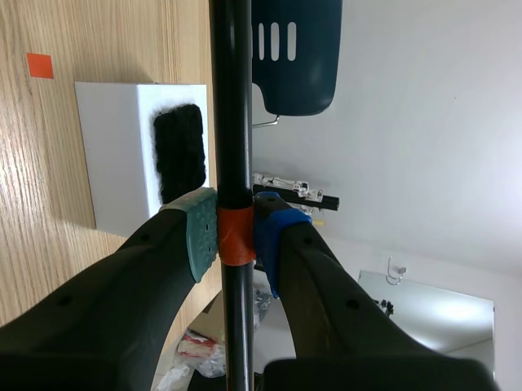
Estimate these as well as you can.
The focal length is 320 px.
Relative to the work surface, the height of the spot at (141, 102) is 0.078 m.
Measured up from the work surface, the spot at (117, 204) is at 0.038 m.
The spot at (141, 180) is 0.074 m above the work surface.
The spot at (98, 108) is 0.030 m above the work surface.
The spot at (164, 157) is 0.082 m above the work surface.
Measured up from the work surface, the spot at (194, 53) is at 0.000 m.
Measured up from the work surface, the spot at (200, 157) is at 0.088 m.
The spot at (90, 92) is 0.022 m above the work surface.
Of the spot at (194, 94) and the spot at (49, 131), the spot at (49, 131) is lower.
